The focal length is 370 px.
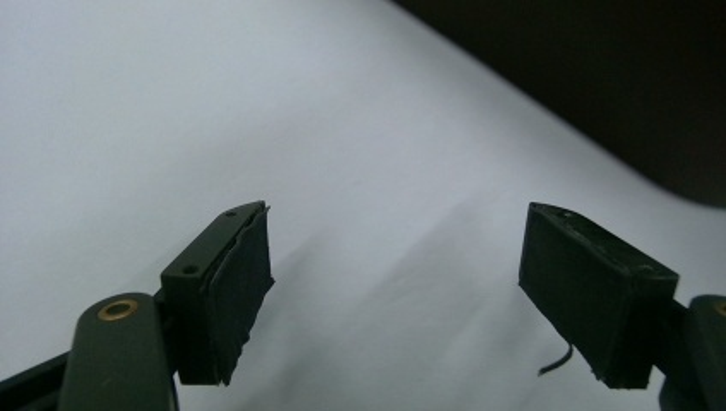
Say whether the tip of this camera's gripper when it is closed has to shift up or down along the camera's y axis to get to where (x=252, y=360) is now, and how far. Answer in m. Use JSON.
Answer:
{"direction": "down", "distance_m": 0.042}

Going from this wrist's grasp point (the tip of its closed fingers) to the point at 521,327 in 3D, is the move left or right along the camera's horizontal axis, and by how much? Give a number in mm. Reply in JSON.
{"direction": "right", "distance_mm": 44}

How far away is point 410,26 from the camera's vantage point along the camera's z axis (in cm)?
18.2

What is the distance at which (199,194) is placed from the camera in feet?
0.467

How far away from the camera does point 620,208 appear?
0.145m

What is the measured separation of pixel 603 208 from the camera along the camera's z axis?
145 mm

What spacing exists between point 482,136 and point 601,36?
52 mm

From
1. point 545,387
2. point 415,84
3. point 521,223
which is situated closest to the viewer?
point 545,387

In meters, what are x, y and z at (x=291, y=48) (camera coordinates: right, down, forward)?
(-0.033, -0.074, 0.174)

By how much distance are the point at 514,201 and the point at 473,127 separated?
3.6 cm

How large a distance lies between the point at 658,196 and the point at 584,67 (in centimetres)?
6.0

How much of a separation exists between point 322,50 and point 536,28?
0.092m

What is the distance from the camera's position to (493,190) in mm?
146

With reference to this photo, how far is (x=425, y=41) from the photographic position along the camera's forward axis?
17.8 cm

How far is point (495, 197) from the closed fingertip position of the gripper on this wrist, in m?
0.054

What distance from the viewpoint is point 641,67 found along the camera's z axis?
0.407 ft

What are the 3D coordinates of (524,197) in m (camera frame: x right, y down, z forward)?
(0.063, -0.003, 0.146)

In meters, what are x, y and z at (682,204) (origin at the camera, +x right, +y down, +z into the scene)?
(0.126, 0.000, 0.145)

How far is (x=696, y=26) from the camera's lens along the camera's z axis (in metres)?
0.107

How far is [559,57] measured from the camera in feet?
0.468

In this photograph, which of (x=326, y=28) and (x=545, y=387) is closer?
(x=545, y=387)

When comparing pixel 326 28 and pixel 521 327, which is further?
pixel 326 28

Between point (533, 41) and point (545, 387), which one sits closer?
point (545, 387)

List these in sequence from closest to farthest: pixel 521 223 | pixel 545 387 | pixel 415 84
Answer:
1. pixel 545 387
2. pixel 521 223
3. pixel 415 84

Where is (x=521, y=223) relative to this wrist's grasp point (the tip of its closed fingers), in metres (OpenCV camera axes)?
(0.051, -0.001, 0.028)

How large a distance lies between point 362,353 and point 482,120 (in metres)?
0.107

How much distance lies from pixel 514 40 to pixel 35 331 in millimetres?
203
